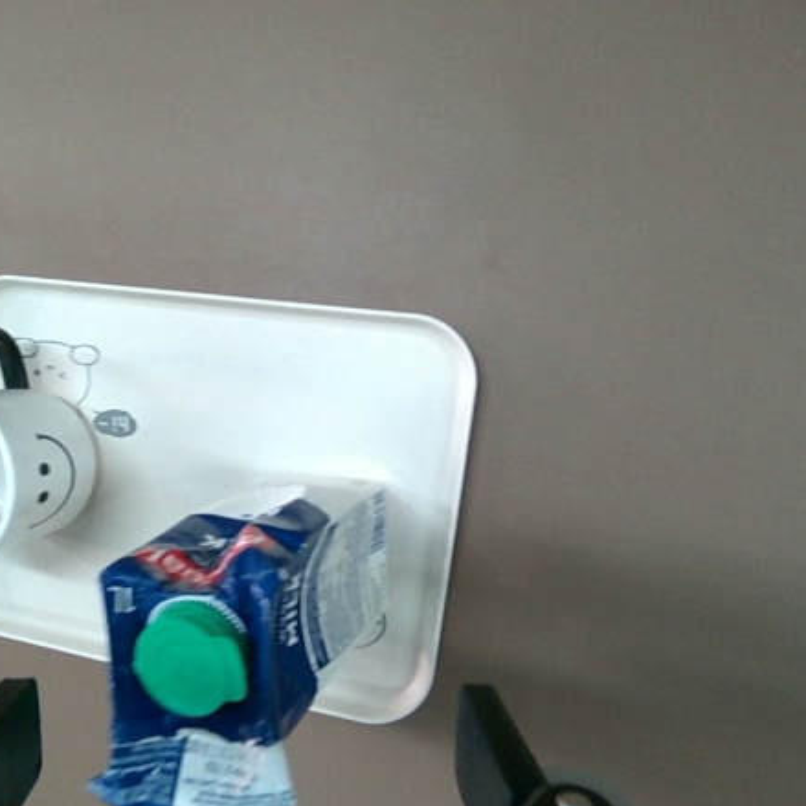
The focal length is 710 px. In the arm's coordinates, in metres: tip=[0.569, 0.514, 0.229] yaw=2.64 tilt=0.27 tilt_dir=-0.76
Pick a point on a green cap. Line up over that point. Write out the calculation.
Green cap: at (190, 661)
Spot straight below the gripper: (388, 534)
Gap right in the picture ≈ -0.030 m
Gap up in the picture ≈ -0.004 m
Picture right, in the arm's axes = (cos(yaw), sin(yaw)) = (cos(2.64), sin(2.64)) = (-0.877, 0.481)
Picture up, in the arm's axes = (-sin(yaw), cos(yaw)) = (-0.481, -0.877)
Move = gap right · picture right + gap up · picture up = -0.030 · (-0.877, 0.481) + (-0.004) · (-0.481, -0.877) = (0.028, -0.011) m
Goal = tip + move = (0.569, 0.514) + (0.028, -0.011) = (0.597, 0.503) m
Length of the move = √(0.028² + (-0.011)²) = 0.030 m
Lined up to begin with (within 0.02 m)? 0.030 ≥ 0.02, so no
